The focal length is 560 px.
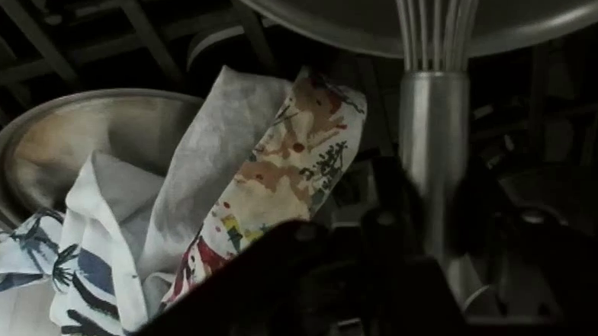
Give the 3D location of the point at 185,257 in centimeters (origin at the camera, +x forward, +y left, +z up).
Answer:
(30.2, 5.9, -4.7)

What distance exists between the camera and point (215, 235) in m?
0.299

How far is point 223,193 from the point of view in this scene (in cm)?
30.5

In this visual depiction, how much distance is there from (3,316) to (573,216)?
0.867 metres

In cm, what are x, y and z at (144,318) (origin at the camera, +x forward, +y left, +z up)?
(30.4, 8.0, -7.9)

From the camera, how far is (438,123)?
0.148 metres

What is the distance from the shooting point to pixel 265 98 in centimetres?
30.5

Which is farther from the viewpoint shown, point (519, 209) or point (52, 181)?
point (52, 181)

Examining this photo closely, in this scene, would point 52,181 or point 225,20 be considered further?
point 52,181

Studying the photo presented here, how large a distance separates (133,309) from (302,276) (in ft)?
0.723

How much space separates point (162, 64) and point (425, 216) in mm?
199

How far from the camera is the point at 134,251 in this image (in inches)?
12.02

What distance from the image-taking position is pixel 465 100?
15.0 cm

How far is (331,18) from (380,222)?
7.2 centimetres

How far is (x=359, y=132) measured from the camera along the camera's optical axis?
1.064ft

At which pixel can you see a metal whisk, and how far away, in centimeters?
(435, 114), 14.7 centimeters

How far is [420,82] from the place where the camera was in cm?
14.8

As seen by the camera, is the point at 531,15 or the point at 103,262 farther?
the point at 103,262
